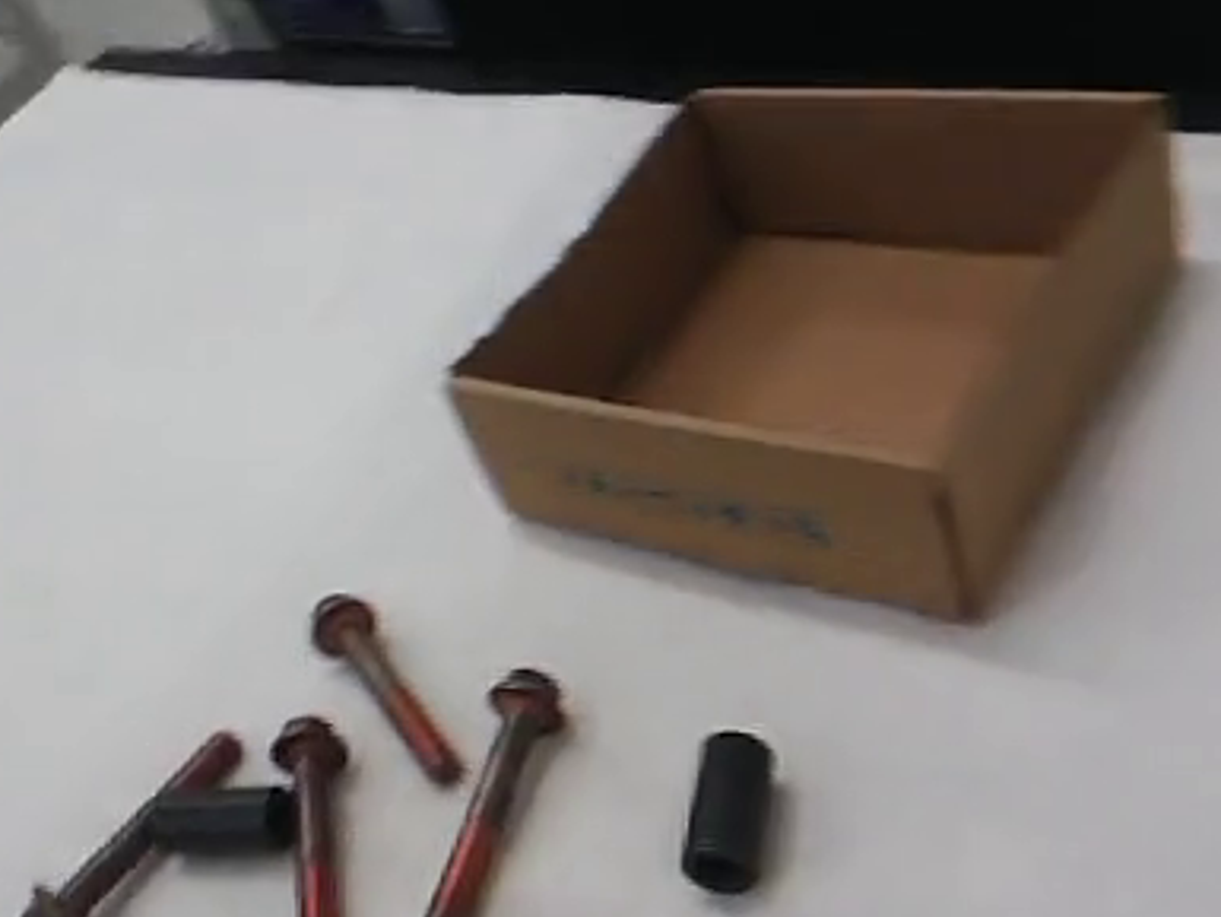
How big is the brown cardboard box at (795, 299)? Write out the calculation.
Physical size ≈ 16.7 cm
Edge pixels: (572, 250), (1117, 371)
Size in the image = √((1117 - 572)² + (371 - 250)²) = 558 px
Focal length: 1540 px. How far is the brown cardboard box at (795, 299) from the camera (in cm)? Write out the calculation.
Depth = focal length · physical size / size in the image = 1540 · 16.7 / 558 = 46.1 cm
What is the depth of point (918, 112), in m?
0.456
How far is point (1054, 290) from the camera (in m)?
0.383
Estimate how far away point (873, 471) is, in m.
0.352
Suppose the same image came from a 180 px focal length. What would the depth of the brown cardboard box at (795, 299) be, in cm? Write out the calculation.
Depth = focal length · physical size / size in the image = 180 · 16.7 / 558 = 5.4 cm
